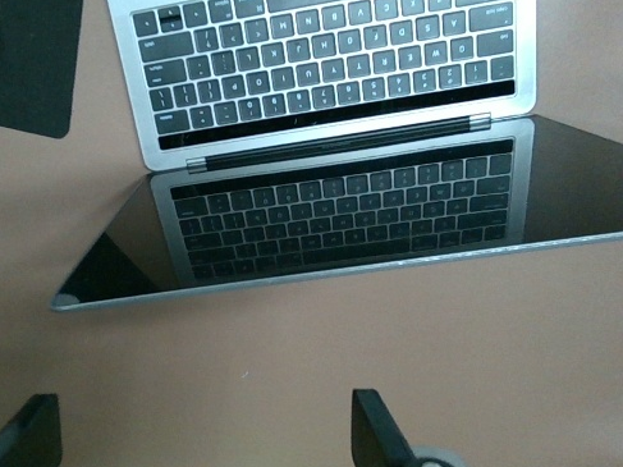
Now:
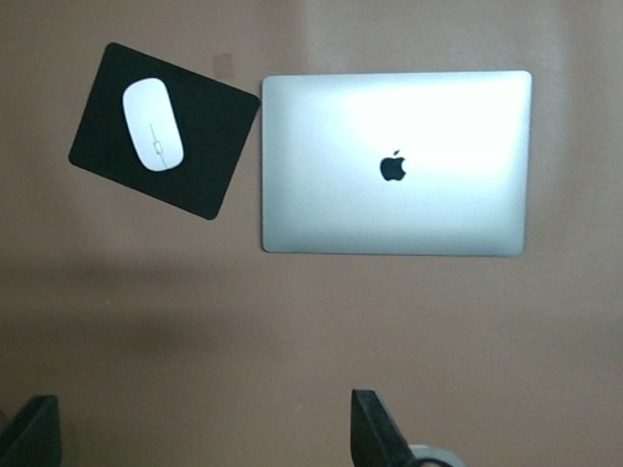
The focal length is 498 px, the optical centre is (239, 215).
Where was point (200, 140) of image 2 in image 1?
[9, 12]
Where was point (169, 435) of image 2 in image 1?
[83, 435]
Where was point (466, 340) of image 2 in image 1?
hidden
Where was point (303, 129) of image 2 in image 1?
out of view
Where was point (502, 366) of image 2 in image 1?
[513, 274]
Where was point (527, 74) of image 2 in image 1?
out of view
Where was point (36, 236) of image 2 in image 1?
out of view
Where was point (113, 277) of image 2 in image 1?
out of view
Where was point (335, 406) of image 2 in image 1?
[293, 363]
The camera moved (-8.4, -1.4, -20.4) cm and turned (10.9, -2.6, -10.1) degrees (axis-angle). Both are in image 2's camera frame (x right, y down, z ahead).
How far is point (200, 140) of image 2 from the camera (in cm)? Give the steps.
Match in image 1: (9, 12)
Lens distortion: small
With the camera's turn undone = (9, 12) rotated by (-10.9, 2.6, 10.1) degrees = (77, 86)
Shift in x = 77 − 200 = -123 px
Pixels from centre = 77 − 239 = -162 px
Depth = (focal length × move right − pixels from centre × move ahead) / shift = (498 × (-8.4) − (-162) × (-20.4)) / (-123) = (-4183.2 − 3304.8) / (-123) = -7488 / (-123) = 60.9 cm
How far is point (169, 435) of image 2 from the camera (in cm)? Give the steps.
Match in image 1: (83, 435)
Lens distortion: small
With the camera's turn undone = (83, 435) rotated by (-10.9, 2.6, 10.1) degrees = (45, 522)
Shift in x = 45 − 169 = -124 px
Pixels from centre = 45 − 239 = -194 px
Depth = (focal length × move right − pixels from centre × move ahead) / shift = (498 × (-8.4) − (-194) × (-20.4)) / (-124) = (-4183.2 − 3957.6) / (-124) = -8140.8 / (-124) = 65.7 cm
